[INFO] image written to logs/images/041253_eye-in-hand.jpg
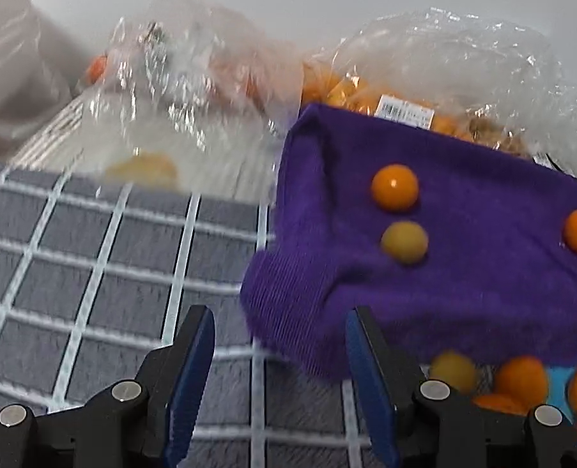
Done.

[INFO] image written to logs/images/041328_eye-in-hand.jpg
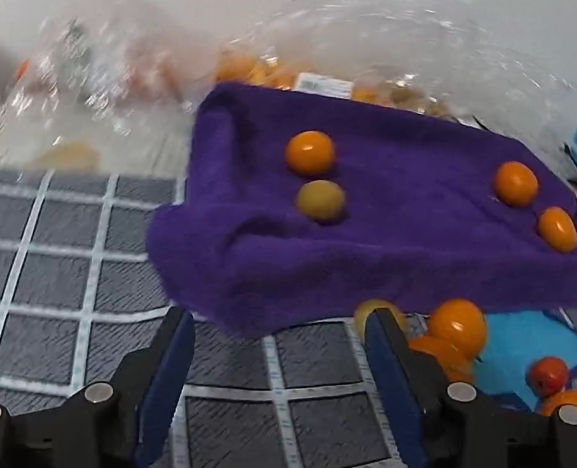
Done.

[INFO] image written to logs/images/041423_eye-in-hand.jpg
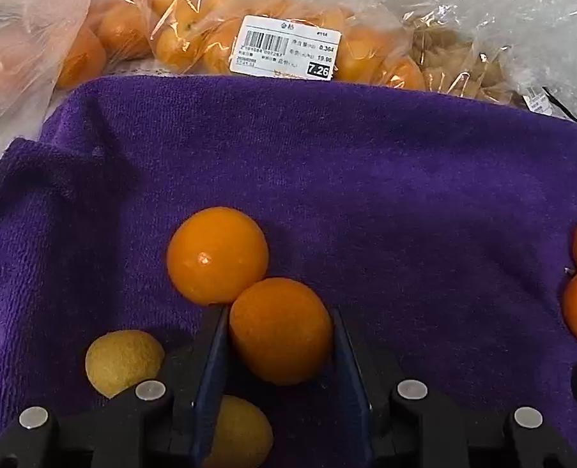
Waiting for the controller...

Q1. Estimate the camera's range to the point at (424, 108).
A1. 179 millimetres

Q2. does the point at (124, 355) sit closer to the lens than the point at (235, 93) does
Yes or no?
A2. Yes

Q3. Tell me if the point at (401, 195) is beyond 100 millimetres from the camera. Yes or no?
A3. Yes

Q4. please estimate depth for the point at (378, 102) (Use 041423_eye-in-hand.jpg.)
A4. 174 millimetres

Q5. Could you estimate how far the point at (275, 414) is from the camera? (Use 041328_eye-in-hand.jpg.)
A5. 144 millimetres

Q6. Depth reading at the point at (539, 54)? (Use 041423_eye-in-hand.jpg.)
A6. 221 millimetres

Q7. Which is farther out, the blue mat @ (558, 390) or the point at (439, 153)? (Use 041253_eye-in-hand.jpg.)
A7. The point at (439, 153)

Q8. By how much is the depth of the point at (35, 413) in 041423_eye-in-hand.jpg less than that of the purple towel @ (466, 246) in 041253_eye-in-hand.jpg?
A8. 197 millimetres

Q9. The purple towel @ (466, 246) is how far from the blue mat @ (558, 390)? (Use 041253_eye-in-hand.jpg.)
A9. 122 millimetres

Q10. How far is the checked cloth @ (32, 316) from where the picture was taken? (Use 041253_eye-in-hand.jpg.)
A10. 154 millimetres

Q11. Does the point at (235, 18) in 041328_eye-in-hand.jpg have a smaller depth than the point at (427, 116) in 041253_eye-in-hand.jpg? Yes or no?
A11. No

